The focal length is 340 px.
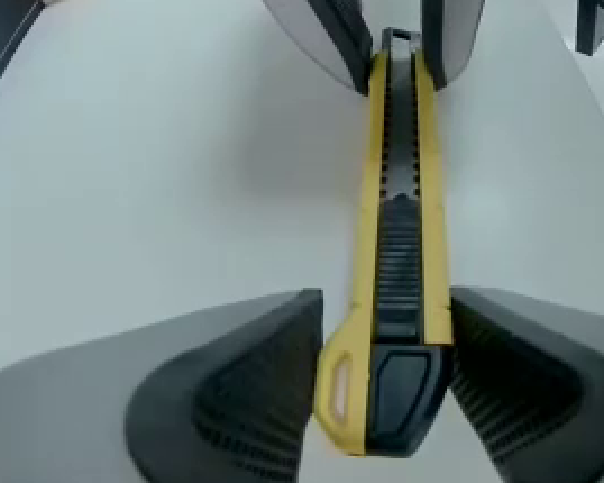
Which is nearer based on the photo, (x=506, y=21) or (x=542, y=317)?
(x=542, y=317)

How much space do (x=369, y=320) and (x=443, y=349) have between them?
25 mm

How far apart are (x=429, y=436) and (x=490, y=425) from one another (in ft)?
0.102

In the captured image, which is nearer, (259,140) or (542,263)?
(542,263)

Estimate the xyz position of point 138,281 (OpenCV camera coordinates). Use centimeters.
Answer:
(-7.2, 2.0, 15.4)

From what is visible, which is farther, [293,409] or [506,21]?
[506,21]

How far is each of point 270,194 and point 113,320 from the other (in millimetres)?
90

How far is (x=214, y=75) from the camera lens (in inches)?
6.73

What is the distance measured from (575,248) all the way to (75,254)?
221mm

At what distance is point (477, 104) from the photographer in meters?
0.122

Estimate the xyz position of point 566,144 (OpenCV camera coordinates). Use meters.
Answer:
(0.106, -0.032, 0.107)

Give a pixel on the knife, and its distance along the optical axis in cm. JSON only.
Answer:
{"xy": [394, 214], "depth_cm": 10.6}

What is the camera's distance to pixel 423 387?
0.107 metres

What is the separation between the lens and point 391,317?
102mm

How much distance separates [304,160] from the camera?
0.142 metres

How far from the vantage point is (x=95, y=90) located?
199 mm

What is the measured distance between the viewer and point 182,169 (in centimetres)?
16.1

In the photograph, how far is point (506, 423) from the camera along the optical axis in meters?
0.075
